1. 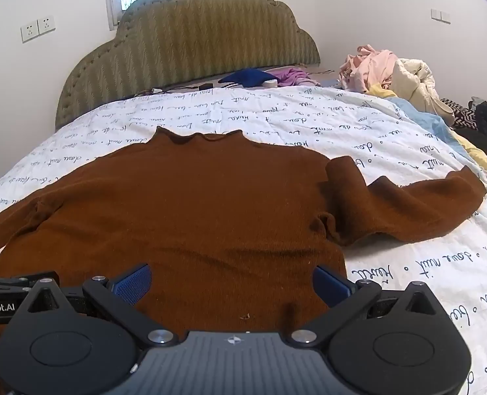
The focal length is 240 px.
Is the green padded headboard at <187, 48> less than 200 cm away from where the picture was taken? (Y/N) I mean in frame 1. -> Y.
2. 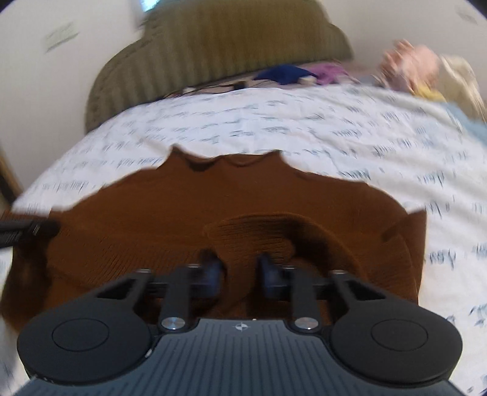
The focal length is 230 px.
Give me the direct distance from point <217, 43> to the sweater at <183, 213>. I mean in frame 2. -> 115.5 cm.
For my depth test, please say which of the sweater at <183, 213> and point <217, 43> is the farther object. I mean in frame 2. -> Point <217, 43>.
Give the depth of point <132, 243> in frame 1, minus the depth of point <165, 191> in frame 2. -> -5.1 cm.
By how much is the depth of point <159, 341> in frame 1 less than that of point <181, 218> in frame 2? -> 19.2 cm.
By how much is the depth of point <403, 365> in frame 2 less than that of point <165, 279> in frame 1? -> 16.8 cm.
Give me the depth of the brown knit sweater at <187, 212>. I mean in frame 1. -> 27.2 cm.
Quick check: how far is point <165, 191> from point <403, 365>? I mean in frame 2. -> 29.3 cm.
